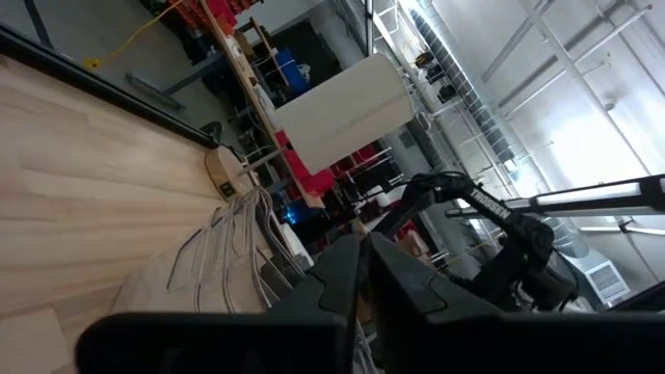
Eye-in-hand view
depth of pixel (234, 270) 22.9 cm.
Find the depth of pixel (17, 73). 32.7 cm.
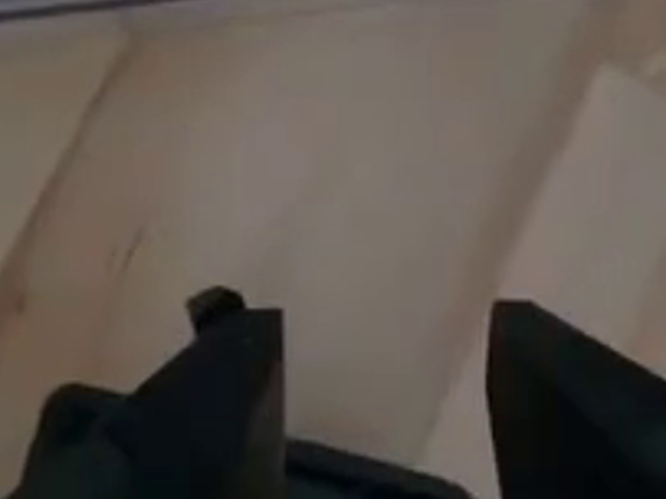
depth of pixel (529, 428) 9.4 cm.
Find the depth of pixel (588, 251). 35.3 cm.
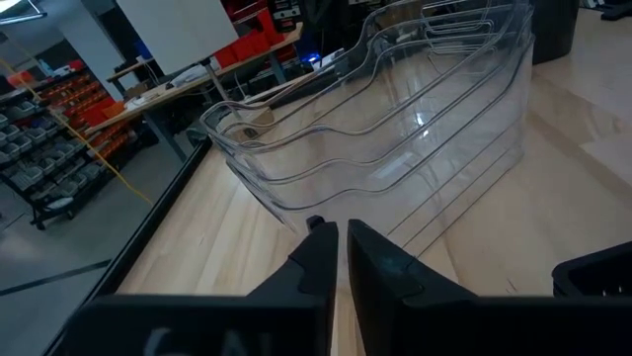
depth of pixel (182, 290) 35.0 cm.
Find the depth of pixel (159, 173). 337.6 cm.
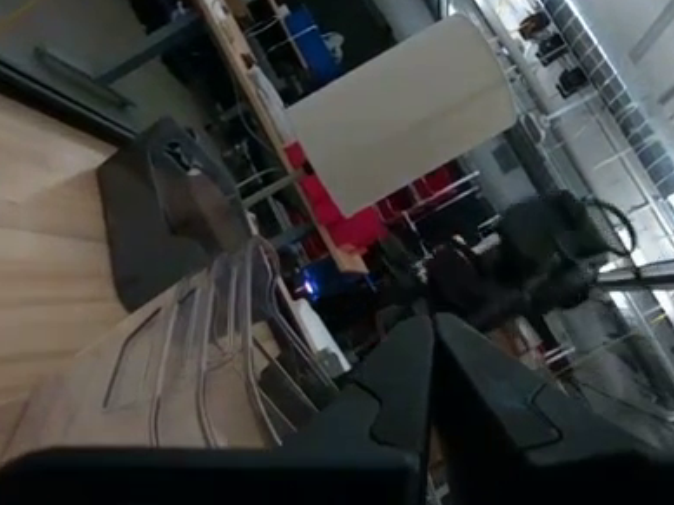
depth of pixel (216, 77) 434.3 cm.
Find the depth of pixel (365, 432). 6.2 cm.
